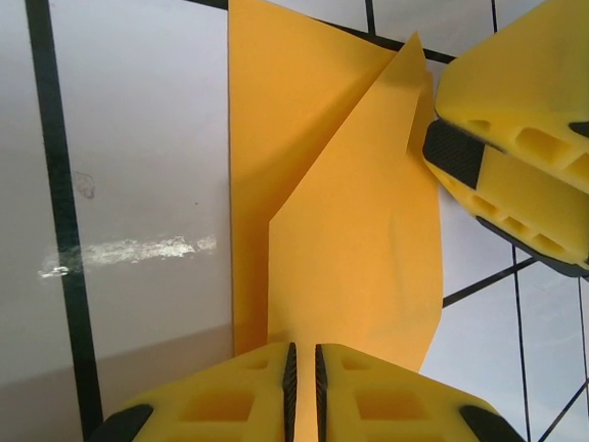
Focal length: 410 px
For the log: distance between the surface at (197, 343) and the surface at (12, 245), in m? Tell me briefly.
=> Around 0.043 meters, point to point.
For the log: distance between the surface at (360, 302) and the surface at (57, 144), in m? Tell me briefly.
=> Around 0.089 meters, point to point.
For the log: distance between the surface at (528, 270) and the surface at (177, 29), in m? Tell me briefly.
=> Around 0.211 meters, point to point.
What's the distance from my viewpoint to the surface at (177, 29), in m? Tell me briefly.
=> Roughly 0.093 meters from the viewpoint.
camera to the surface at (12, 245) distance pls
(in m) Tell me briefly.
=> 0.073 meters or so.
